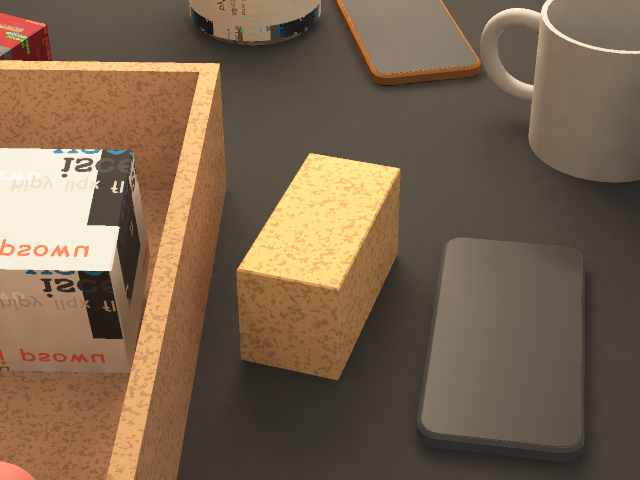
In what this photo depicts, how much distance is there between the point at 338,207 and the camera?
0.607 m

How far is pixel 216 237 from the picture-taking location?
0.672 meters

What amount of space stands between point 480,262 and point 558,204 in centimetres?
7.9

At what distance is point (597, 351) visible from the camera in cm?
60.4

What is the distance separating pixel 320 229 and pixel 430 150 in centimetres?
17.0

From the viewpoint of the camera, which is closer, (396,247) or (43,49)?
(396,247)

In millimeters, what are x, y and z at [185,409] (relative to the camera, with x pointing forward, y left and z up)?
(564, 57, -72)

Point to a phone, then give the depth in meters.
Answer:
[506,351], 0.592 meters

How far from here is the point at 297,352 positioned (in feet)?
1.922

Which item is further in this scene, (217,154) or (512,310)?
(217,154)

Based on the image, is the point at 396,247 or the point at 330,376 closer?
the point at 330,376

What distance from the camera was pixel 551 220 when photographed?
689 mm

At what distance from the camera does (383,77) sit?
0.800 metres

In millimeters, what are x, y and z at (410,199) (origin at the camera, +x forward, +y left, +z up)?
(705, -48, 22)

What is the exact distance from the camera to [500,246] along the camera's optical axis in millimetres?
656

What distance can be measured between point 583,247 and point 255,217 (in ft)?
0.557

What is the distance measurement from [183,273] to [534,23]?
0.927ft

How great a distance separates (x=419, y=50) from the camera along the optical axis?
2.705 ft
